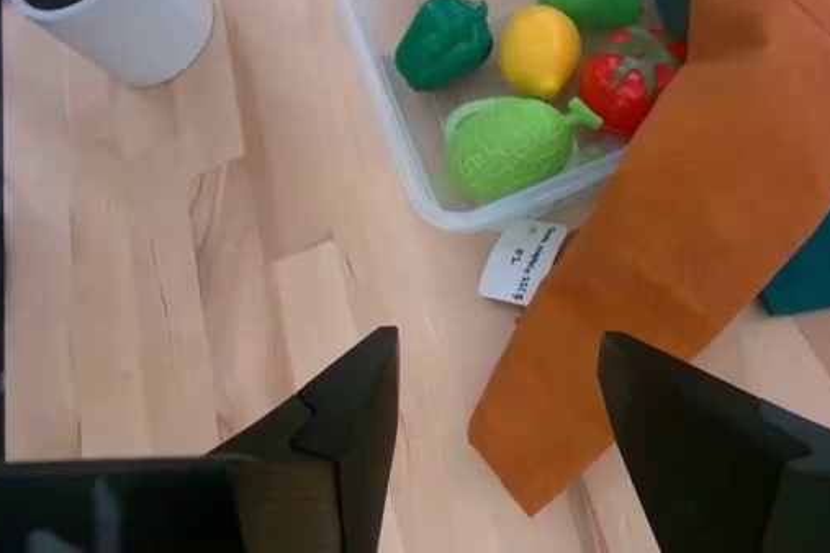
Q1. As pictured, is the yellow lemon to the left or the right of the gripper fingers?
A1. Right.

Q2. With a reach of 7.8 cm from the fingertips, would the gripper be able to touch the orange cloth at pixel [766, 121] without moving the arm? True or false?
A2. False.

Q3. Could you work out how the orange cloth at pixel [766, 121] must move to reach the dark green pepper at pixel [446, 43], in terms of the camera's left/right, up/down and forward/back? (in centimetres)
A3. Left: 11.8 cm, up: 6.5 cm and forward: 8.7 cm.

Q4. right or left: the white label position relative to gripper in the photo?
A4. Right.

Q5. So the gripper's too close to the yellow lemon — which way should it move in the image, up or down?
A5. Down.

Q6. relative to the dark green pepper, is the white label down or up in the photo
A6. Down.

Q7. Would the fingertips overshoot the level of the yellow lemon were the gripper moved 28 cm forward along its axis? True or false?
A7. True.

